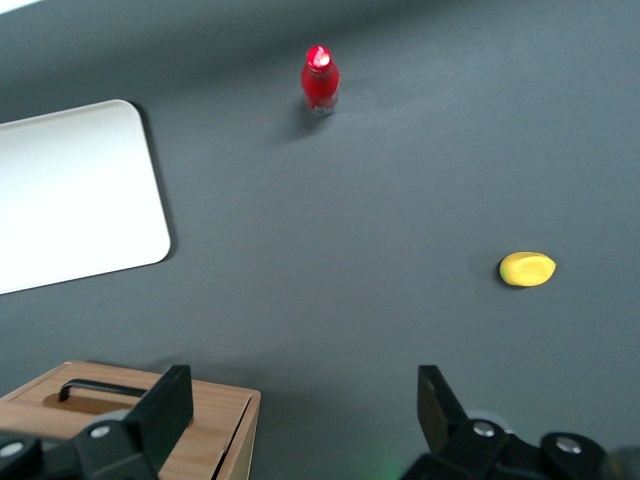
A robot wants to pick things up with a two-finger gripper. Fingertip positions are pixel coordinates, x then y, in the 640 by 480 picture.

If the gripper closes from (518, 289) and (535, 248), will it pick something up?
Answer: Yes

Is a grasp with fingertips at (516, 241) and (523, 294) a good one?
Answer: Yes

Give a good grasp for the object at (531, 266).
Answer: [[517, 244], [528, 289]]

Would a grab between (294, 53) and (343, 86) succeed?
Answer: Yes

